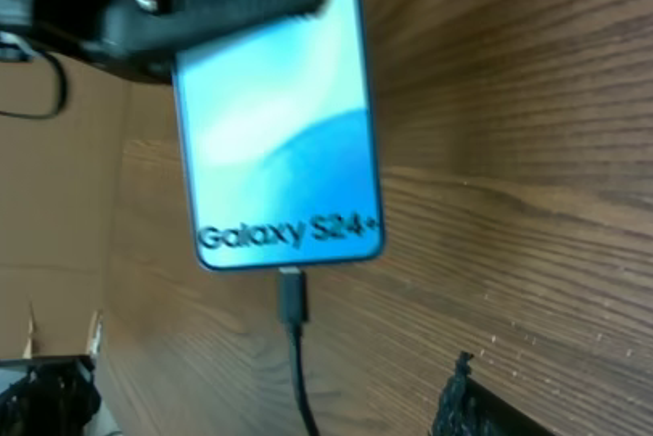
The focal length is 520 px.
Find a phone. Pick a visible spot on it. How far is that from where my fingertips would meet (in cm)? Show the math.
Where the fingertips would meet: at (258, 400), depth ≈ 9.5 cm
Phone: at (272, 89), depth ≈ 19.8 cm
Ahead = object depth - fingertip depth = 19.8 - 9.5 = 10.3 cm
Right of the fingertips ≈ 0.5 cm
Down from the fingertips ≈ -8.0 cm
Total distance = √(ahead² + right² + down²) = √(10.3² + 0.5² + (-8.0)²) = 13.1 cm
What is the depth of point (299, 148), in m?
0.196
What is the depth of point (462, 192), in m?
0.305
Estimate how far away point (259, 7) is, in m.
0.191
